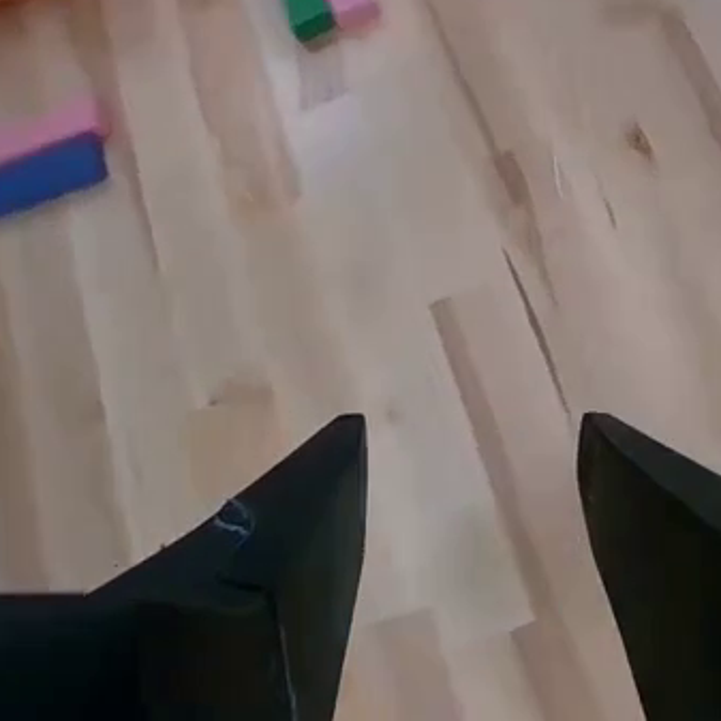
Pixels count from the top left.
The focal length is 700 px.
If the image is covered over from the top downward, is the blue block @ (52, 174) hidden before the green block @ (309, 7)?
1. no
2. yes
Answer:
1
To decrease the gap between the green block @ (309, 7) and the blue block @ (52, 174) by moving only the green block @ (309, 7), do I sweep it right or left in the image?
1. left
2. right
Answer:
1
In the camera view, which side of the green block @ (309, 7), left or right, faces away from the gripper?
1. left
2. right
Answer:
1
